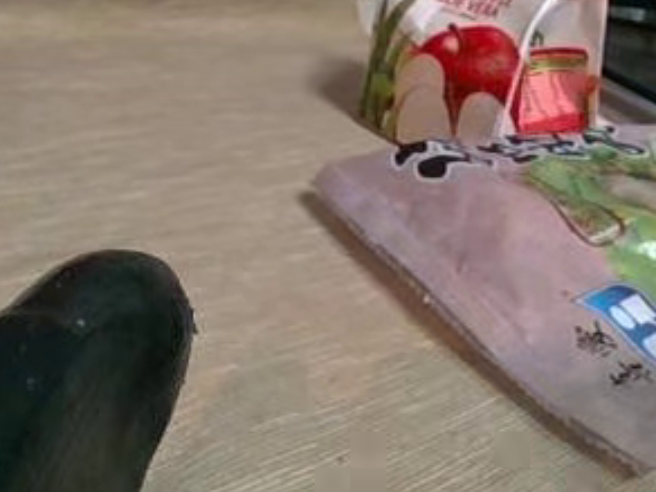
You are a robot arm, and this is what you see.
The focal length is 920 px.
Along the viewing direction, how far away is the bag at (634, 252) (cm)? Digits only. 21.8
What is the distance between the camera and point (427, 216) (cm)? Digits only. 23.0
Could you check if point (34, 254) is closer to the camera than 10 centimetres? No
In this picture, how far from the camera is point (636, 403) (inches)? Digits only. 7.3
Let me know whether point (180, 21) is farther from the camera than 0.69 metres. No
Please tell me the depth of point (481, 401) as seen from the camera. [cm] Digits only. 19.1
